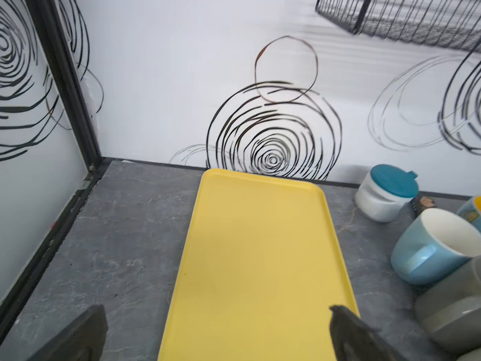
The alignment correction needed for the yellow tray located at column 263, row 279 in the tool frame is 7.5 centimeters right and 20.6 centimeters down.
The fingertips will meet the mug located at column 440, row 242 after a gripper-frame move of 34.0 centimeters right, 14.3 centimeters down and 21.0 centimeters forward.
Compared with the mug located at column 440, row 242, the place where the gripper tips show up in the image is lower.
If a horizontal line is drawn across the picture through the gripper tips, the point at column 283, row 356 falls below it.
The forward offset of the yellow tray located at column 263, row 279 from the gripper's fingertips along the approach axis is 20.4 centimeters.
